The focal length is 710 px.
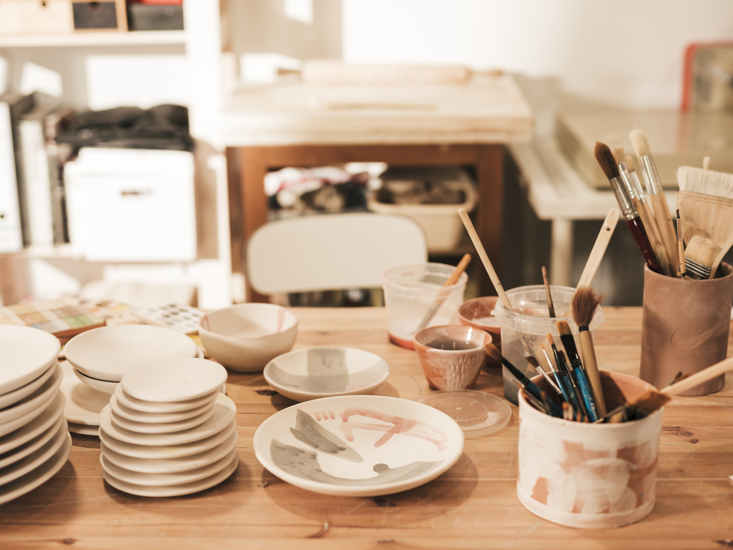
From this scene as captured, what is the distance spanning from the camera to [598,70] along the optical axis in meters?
2.07

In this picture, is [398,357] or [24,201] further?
[24,201]

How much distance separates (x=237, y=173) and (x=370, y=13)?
597mm

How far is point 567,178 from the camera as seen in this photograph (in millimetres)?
1765

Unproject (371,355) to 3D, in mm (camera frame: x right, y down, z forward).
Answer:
(7, 104, 920)

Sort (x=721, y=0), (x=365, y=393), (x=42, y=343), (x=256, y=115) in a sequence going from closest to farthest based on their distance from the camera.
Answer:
(x=42, y=343)
(x=365, y=393)
(x=256, y=115)
(x=721, y=0)

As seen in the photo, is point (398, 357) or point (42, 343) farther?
point (398, 357)

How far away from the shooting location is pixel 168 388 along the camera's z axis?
655 mm

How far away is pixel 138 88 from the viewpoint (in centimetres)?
210

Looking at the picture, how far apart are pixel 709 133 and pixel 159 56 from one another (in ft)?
4.97

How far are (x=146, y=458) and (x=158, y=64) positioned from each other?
66.8 inches

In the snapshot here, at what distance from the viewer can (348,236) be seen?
58.9 inches

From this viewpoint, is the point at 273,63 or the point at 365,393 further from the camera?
the point at 273,63

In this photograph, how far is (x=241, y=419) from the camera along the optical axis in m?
0.80

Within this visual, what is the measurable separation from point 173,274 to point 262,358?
1457mm

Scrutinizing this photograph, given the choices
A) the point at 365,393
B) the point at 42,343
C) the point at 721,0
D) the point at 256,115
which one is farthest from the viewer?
the point at 721,0

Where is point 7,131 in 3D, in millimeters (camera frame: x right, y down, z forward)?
(-927, -370, 1833)

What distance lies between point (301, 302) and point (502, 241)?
2.33ft

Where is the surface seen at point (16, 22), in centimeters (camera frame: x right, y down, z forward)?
(-88, -63, 178)

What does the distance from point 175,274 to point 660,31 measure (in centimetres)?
162

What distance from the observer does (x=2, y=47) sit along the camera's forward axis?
2049 mm

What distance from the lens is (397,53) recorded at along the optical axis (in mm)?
2076

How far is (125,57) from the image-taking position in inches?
82.1
